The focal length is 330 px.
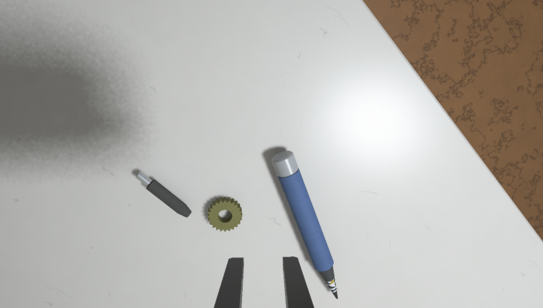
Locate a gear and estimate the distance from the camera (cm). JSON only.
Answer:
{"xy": [225, 206], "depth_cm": 23.6}

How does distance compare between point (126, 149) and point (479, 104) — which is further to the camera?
point (479, 104)

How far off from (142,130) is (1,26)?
0.322ft

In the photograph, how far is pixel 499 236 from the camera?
0.286m

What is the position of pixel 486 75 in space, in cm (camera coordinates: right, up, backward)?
(60.5, 22.0, -92.8)

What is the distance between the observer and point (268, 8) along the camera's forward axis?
0.207m

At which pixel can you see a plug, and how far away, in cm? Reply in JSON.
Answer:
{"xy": [164, 195], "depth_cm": 22.6}

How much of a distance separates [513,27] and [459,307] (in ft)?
2.970

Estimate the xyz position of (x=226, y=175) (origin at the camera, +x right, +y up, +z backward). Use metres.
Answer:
(-0.033, -0.016, -0.237)

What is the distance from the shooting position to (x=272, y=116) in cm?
22.8

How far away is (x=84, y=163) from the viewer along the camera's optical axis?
0.221 meters

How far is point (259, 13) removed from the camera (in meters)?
0.207

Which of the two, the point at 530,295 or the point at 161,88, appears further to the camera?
the point at 530,295

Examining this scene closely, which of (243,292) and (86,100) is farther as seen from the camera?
(243,292)

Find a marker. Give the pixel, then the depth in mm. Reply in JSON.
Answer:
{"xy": [305, 215], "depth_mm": 237}

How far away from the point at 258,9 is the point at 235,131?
8.1 cm

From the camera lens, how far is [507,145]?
3.295ft

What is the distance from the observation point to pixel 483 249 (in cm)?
28.8

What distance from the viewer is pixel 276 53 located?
0.216 metres
